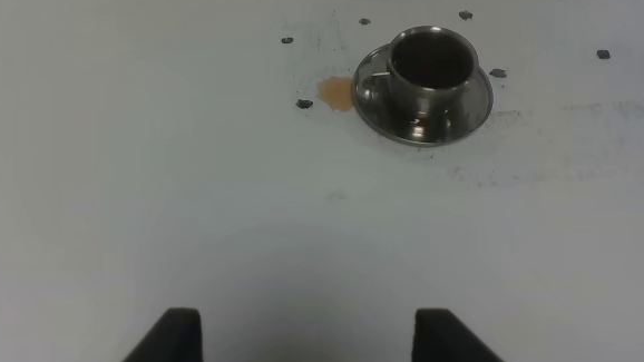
The approach-axis offset between the TCP and the orange tea stain is 34cm.
Relative to the gripper, the orange tea stain is on the right.
